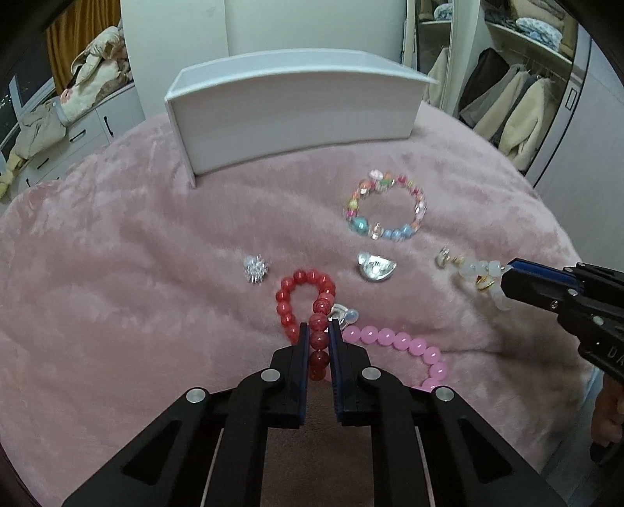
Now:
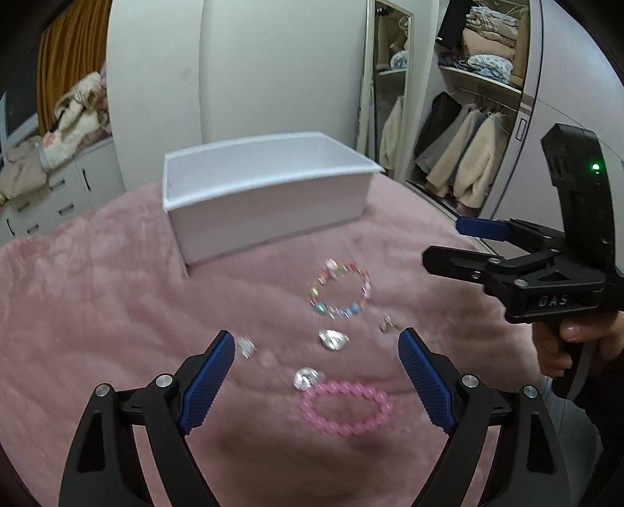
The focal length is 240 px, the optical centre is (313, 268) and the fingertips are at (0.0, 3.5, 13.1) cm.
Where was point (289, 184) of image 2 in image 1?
[329, 76]
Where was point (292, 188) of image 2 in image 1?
[330, 84]
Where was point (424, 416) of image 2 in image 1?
[479, 389]
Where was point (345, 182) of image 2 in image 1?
[394, 89]
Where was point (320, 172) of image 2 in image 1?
[365, 69]
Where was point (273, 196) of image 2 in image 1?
[307, 89]
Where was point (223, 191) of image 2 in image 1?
[244, 76]
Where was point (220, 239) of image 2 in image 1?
[237, 140]
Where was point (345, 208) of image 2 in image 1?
[392, 122]
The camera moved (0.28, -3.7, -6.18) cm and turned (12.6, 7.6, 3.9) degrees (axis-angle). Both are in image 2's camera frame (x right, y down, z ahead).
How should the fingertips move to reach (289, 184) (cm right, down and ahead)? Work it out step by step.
Match in image 1: (329, 76)
Lens distortion: too large to triangulate
Estimated depth ≈ 26.4 cm
Right of the camera ≈ -2.8 cm
Down from the camera ≈ -9.7 cm
From the fingertips = (right, down, depth) - fingertips = (-2.8, -9.7, 26.4) - (0.0, 3.5, 13.1) = (-2.8, -13.2, 13.3) cm
Would the fingertips close on that exact spot? no
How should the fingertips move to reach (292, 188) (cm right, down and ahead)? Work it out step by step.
Match in image 1: (330, 84)
Lens distortion: too large to triangulate
Estimated depth ≈ 27.1 cm
Right of the camera ≈ -2.5 cm
Down from the camera ≈ -9.4 cm
From the fingertips = (right, down, depth) - fingertips = (-2.5, -9.4, 27.1) - (0.0, 3.5, 13.1) = (-2.5, -12.9, 14.0) cm
Would the fingertips close on that exact spot? no
